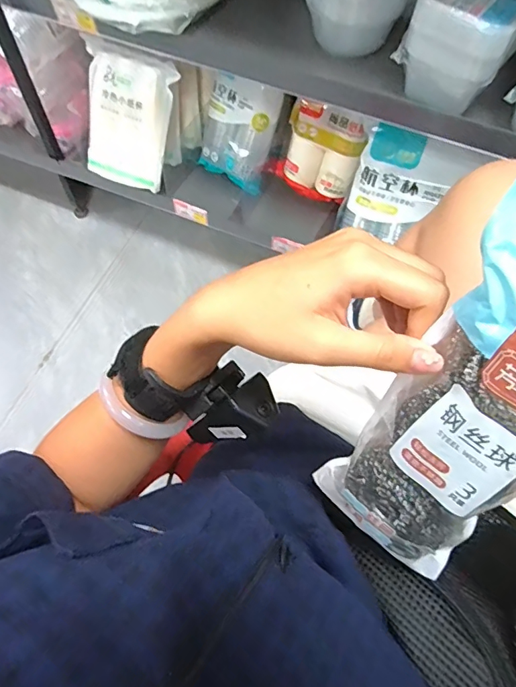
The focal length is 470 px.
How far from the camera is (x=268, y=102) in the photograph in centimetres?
82.8

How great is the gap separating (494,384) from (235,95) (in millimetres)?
810

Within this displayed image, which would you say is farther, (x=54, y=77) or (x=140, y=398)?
(x=54, y=77)

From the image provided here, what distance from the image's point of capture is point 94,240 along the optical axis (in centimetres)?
104.7

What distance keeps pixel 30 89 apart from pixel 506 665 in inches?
39.50

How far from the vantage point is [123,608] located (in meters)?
0.187

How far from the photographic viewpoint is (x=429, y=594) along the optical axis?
0.286 meters

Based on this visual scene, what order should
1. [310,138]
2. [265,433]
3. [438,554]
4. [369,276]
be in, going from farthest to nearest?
[310,138], [265,433], [438,554], [369,276]

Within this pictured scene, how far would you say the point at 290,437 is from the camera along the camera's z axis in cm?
41.7

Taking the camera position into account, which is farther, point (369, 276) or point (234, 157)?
point (234, 157)

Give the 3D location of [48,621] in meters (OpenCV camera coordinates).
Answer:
(-0.077, 0.102, 0.173)

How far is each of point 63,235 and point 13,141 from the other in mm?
217

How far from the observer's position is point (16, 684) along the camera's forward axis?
0.486 ft

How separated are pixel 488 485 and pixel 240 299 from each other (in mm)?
143

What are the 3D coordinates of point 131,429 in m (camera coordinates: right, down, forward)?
(-0.084, 0.057, 0.312)

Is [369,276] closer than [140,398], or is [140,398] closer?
[369,276]

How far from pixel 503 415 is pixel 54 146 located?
972mm

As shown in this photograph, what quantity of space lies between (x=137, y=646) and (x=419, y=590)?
0.189 meters

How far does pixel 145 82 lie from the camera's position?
0.820 metres

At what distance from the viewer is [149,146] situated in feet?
2.838

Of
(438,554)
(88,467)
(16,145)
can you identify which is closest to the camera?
(438,554)

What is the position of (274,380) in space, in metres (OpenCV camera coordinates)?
(0.018, 0.040, 0.509)

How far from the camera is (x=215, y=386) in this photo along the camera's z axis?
0.964 ft
